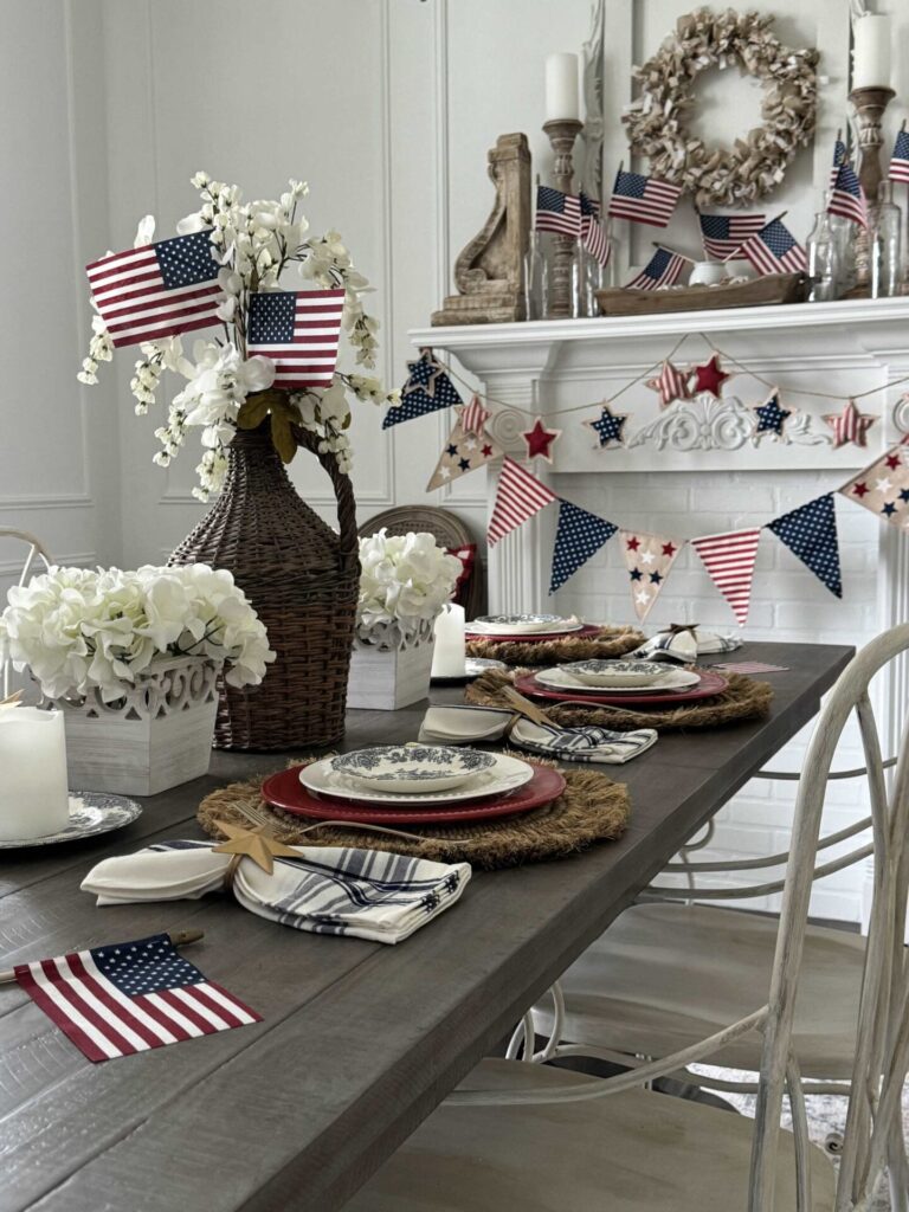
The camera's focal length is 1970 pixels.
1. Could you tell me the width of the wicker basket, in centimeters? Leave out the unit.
20
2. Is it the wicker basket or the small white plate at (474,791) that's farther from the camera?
wicker basket
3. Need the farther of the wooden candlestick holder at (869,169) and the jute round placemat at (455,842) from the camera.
wooden candlestick holder
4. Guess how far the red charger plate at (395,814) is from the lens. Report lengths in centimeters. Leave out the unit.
180
